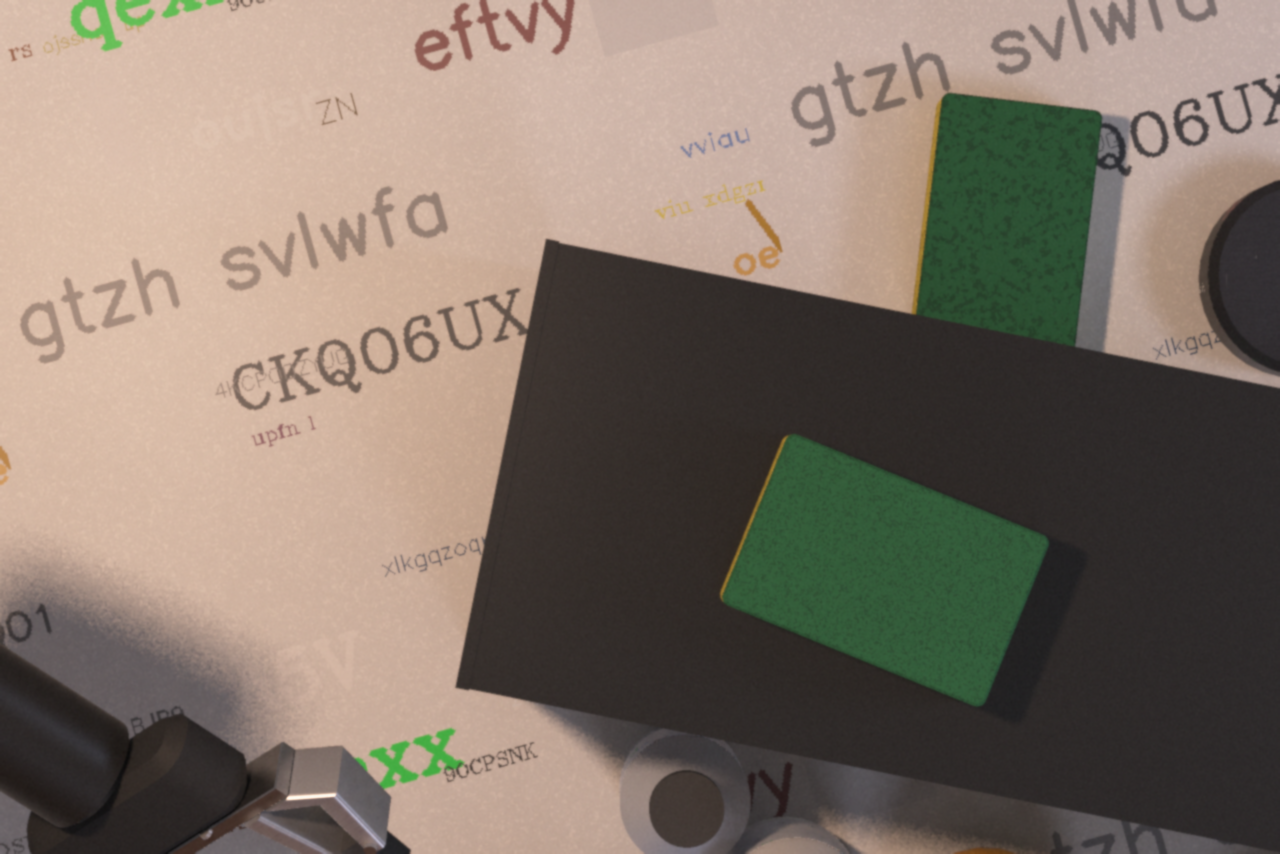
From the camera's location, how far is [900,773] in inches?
56.67

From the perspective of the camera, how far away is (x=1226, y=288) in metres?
1.633

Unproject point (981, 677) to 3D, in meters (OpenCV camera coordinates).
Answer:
(0.124, 0.091, 1.408)

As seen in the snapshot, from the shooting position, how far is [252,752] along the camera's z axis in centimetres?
166.3

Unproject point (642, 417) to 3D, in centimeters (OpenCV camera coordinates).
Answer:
(0.1, -0.4, 144.1)

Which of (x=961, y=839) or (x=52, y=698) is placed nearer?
(x=52, y=698)

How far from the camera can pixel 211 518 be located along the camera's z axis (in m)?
1.664

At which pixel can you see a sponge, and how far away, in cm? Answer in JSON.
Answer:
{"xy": [1007, 215], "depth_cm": 163.5}

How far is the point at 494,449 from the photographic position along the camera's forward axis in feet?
5.464

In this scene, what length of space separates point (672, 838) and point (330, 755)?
27.9cm

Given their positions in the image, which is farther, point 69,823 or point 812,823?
point 812,823

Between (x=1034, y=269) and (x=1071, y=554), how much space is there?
0.736 ft

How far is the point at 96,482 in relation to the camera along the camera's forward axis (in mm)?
1664

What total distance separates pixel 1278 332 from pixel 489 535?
1.268ft

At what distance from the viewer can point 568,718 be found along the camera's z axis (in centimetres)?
166.4

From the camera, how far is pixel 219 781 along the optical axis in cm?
127.9

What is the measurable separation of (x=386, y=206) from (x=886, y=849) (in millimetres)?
350

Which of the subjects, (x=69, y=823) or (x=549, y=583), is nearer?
(x=69, y=823)
